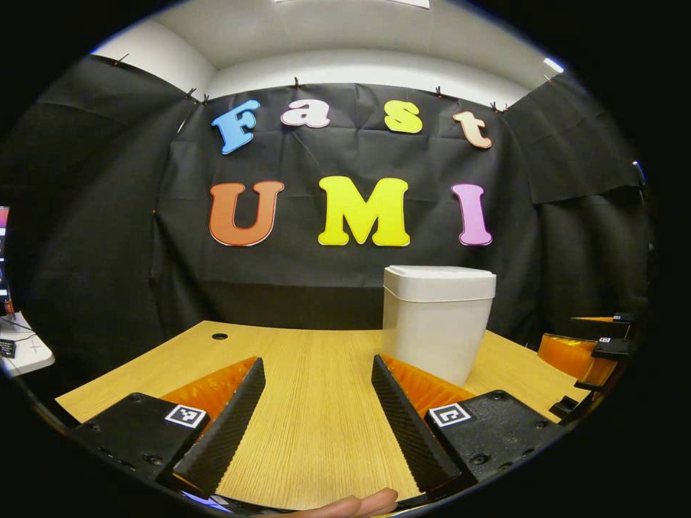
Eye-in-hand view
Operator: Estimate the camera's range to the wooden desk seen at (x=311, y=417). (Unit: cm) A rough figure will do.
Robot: 30
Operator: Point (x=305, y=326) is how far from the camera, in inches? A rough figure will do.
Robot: 31
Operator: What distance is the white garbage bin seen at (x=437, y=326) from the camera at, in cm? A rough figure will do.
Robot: 34
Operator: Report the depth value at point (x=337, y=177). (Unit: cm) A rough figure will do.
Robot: 86
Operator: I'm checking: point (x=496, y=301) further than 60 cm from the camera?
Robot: Yes
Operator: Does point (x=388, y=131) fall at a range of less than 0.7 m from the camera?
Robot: No
